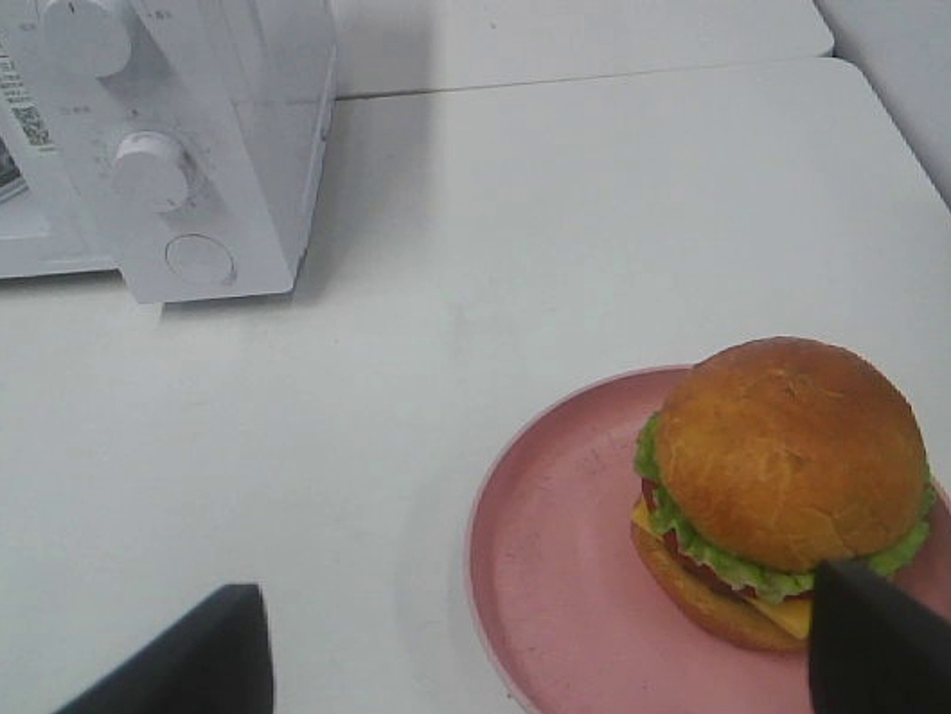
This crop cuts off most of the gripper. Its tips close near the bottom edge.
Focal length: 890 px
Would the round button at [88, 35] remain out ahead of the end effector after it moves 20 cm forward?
Yes

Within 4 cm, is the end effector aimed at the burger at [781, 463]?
No

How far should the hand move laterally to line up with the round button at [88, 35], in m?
0.187 m to the left

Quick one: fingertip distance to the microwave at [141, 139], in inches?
Around 16.2 in

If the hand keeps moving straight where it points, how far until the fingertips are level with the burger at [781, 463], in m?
Around 0.195 m

